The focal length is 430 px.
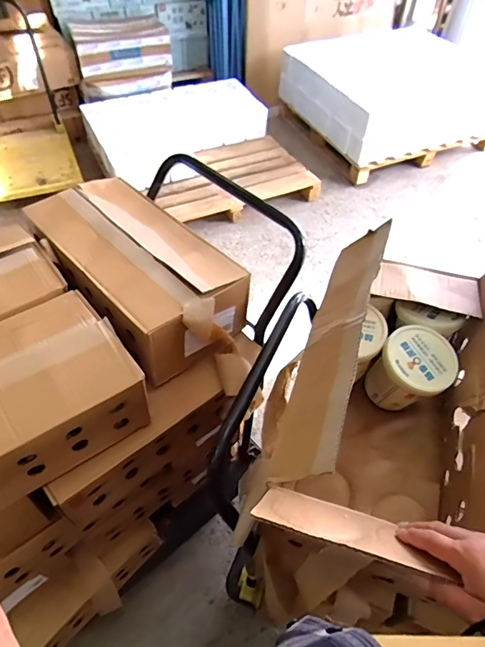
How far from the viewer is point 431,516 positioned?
25.17 inches

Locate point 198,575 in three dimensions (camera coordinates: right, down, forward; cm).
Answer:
(-13.2, 76.7, 125.5)

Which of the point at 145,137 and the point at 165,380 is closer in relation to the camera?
the point at 165,380

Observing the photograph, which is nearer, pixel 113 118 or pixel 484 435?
pixel 484 435

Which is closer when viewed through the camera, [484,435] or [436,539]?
[436,539]

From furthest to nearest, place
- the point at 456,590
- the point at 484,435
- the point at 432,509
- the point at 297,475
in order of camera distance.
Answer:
1. the point at 432,509
2. the point at 484,435
3. the point at 297,475
4. the point at 456,590

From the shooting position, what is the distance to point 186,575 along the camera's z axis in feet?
4.167

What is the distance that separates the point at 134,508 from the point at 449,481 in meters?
0.705

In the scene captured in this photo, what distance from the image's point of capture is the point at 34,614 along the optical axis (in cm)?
91.8

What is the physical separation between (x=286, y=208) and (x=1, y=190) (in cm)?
149.3

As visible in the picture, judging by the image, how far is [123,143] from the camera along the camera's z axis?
2.428m

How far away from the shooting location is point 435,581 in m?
0.383

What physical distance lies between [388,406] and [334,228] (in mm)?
1733

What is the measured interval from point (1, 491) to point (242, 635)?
2.914ft

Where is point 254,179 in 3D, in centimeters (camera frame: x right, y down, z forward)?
(6.4, -75.2, 234.2)

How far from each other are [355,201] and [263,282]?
0.821m

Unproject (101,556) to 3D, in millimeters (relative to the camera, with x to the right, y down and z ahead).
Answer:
(-338, 558, 992)

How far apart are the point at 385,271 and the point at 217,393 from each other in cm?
38.7

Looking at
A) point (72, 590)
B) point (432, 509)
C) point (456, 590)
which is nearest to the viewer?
point (456, 590)

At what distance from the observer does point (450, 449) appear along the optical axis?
0.662 meters

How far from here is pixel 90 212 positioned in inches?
37.19

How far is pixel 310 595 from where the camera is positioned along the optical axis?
0.658m

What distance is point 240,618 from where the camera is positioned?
118.5 cm
